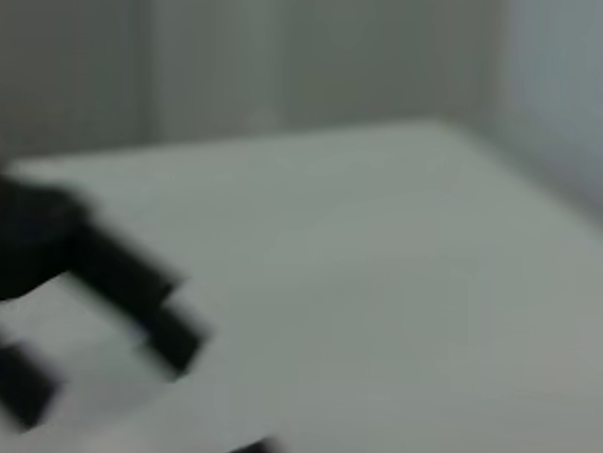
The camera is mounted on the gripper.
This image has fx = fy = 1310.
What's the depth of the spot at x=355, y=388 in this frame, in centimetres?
I'd estimate 57.8 cm.
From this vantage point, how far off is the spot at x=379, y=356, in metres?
Roughly 0.604 m from the viewpoint.
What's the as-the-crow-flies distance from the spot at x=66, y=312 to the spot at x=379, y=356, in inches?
They're about 5.9 in apart.
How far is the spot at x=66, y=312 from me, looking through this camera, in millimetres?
Maybe 626 mm.
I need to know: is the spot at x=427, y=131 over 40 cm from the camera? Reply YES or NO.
YES.
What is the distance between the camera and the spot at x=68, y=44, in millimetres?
Close to 1918 mm.
